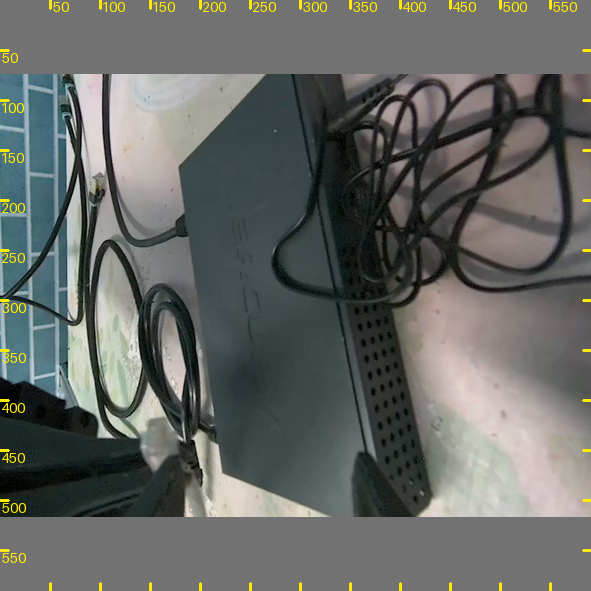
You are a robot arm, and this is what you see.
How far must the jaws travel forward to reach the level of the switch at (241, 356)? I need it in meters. 0.075 meters
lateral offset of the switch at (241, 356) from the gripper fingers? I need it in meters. left 0.008 meters
